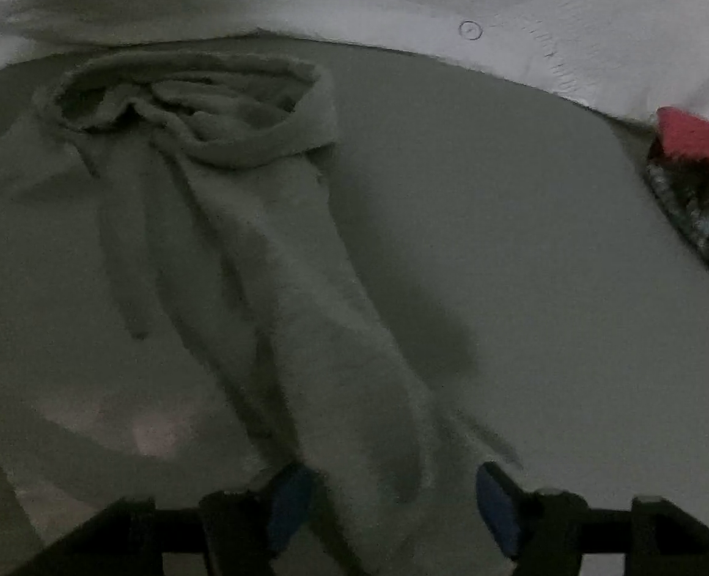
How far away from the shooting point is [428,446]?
15.6 cm

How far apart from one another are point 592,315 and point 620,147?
0.931 feet

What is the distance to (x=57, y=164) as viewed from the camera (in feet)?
0.936

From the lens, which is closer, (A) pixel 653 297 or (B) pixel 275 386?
(B) pixel 275 386

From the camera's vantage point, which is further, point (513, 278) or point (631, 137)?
point (631, 137)

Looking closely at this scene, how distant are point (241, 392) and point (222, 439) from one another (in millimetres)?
21

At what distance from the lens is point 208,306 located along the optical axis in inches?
8.36

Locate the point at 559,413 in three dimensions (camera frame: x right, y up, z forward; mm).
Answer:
(98, -58, 196)

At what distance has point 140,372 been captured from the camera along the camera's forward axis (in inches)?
7.30

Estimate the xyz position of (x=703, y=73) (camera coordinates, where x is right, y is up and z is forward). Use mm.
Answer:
(492, 346, 472)

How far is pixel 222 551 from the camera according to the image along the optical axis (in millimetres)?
65

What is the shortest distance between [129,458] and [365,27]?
1.861 ft

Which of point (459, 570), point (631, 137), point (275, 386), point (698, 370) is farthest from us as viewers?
point (631, 137)

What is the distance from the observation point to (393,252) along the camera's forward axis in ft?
0.815

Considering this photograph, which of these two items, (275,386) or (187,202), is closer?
(275,386)

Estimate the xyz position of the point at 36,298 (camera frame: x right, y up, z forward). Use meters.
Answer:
(-0.175, 0.002, 0.207)

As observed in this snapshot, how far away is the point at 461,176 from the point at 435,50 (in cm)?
33.4

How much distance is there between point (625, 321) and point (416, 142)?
19.8 centimetres

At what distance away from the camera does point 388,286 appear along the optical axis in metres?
0.232

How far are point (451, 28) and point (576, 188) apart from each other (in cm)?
33.6

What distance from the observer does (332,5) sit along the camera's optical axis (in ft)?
1.683

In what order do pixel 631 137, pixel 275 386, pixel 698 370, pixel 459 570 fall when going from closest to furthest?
pixel 459 570 < pixel 275 386 < pixel 698 370 < pixel 631 137

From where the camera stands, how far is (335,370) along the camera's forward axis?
16.6 centimetres
